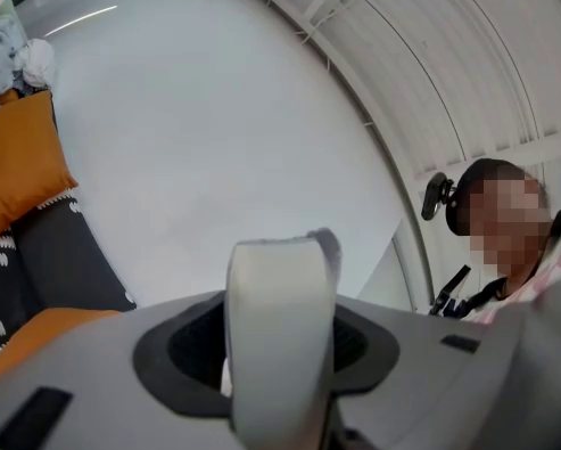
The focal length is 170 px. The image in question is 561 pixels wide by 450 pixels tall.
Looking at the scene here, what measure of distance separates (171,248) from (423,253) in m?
1.059

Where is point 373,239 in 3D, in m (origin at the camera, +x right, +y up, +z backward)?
(0.349, -0.059, -0.611)

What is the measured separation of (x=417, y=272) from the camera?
0.776 metres

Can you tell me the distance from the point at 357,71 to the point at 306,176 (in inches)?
18.55

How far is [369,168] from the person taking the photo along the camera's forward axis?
1.805 feet

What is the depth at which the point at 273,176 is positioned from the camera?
42.7 centimetres

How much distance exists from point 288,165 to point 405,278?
2.641 feet

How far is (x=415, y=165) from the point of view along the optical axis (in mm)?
617

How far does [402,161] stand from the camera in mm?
591

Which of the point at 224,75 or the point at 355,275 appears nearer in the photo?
the point at 224,75

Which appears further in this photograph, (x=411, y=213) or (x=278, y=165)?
(x=411, y=213)

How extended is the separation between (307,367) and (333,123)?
0.582m

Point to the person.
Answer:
[510,214]

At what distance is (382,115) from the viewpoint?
527 mm

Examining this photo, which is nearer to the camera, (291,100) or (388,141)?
(291,100)

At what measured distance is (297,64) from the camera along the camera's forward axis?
0.406 m

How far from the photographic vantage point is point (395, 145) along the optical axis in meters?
0.565

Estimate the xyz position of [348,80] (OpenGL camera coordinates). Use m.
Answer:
(0.249, 0.494, -0.462)
